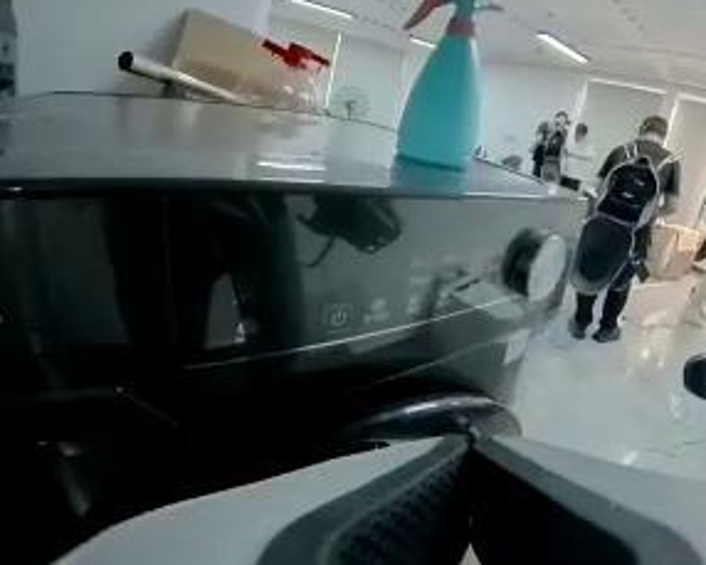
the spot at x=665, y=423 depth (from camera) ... 1.5 m
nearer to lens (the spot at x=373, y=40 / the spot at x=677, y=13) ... the spot at x=677, y=13
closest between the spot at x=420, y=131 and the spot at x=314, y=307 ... the spot at x=314, y=307
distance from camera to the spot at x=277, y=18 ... 5.0 m
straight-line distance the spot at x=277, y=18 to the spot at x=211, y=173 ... 6.3 m
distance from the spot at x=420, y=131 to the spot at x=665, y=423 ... 2.1 m
